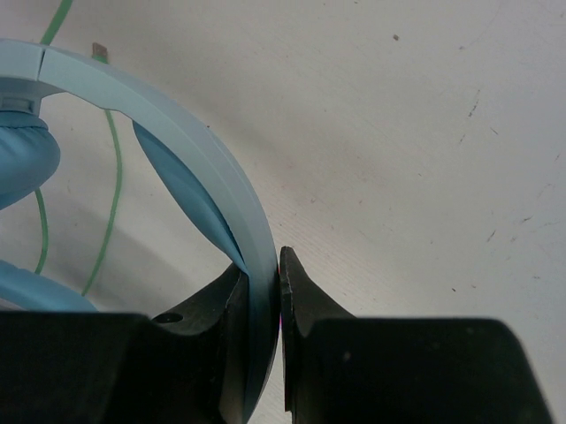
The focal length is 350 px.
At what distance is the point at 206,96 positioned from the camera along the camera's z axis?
336 millimetres

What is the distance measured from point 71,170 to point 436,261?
0.359m

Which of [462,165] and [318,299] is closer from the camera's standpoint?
[318,299]

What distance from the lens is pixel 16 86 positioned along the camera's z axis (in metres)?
0.103

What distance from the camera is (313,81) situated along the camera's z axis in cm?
34.8

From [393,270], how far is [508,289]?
4.80 inches

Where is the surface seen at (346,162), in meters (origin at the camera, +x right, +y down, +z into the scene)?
(0.062, -0.055, 0.343)

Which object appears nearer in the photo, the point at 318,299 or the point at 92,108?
the point at 318,299

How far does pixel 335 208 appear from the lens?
0.337 meters

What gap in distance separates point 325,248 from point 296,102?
0.482 ft

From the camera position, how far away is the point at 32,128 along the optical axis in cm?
12.2

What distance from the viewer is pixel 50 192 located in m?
0.313

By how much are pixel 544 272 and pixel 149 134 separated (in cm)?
40.4

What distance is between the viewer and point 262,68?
34.5 centimetres

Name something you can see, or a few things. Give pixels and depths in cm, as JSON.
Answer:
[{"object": "blue ear cup", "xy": [22, 163], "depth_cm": 11.9}, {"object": "pale blue headband", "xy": [195, 150], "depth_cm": 9.9}]

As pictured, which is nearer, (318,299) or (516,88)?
(318,299)

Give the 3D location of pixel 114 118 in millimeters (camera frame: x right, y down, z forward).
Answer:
(-160, -93, 326)

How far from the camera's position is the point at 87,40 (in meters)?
0.331
